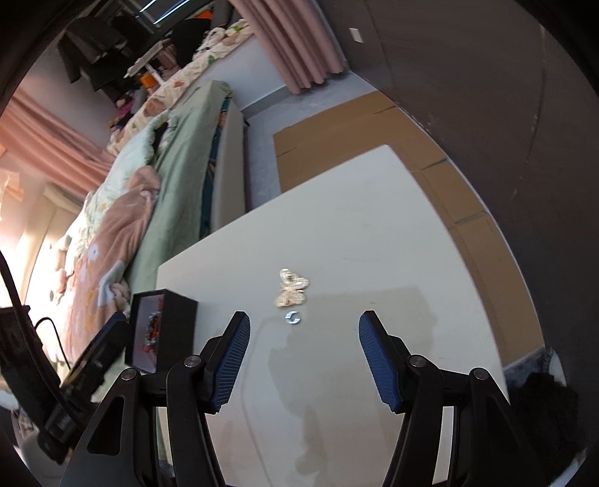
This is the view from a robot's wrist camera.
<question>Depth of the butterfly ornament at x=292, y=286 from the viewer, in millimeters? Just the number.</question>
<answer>244</answer>
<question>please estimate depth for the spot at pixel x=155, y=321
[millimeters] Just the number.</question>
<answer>294</answer>
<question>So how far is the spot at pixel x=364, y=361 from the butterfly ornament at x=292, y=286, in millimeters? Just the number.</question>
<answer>107</answer>
